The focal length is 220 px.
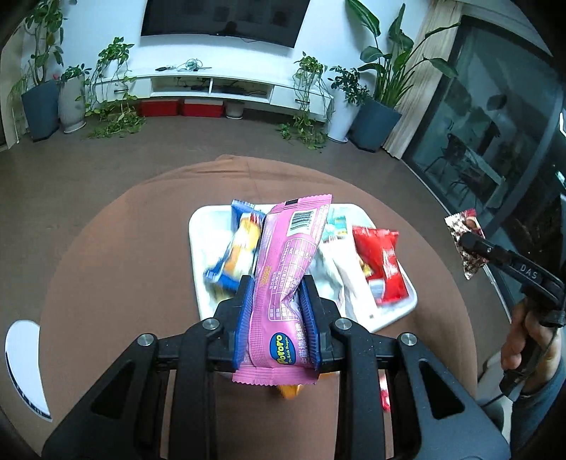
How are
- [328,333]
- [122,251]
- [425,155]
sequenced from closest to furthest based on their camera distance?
1. [328,333]
2. [122,251]
3. [425,155]

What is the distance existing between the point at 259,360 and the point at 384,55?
6.673 ft

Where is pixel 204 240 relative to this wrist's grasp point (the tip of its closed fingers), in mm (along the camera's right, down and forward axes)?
(-88, -20, 131)

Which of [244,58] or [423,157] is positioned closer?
[244,58]

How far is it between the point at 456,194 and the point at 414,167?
649mm

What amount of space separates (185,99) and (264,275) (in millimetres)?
1937

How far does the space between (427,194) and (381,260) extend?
228.4 cm

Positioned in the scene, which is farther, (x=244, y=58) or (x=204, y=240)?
(x=244, y=58)

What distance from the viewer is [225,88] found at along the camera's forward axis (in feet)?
5.167

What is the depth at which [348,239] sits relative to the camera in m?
0.296

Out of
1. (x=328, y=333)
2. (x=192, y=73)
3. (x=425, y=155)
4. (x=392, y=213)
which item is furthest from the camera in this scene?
(x=425, y=155)

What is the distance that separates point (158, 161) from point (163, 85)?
2.871 feet

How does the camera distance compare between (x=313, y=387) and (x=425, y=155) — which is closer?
(x=313, y=387)

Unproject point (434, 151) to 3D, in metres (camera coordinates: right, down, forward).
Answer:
(1.971, -0.953, 2.117)

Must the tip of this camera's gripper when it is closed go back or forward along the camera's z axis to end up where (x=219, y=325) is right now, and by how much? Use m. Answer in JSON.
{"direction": "back", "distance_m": 0.056}

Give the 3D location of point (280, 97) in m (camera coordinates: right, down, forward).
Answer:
(0.030, -1.072, 1.580)

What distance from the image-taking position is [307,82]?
1520 mm

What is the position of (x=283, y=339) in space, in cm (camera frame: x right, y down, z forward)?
(0.3, 4.6, 8.3)

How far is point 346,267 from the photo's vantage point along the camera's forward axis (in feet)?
0.877

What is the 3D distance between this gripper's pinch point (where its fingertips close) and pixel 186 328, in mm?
138

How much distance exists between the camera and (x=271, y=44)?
143.8cm

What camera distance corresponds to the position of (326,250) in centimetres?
27.1

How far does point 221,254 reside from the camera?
0.861 feet

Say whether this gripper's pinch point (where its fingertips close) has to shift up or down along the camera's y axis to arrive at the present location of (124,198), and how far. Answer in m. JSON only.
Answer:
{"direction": "up", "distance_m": 0.083}

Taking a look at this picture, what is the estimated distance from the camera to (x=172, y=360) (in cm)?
6.1

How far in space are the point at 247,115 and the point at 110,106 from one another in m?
1.266

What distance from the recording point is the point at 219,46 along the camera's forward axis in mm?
1358
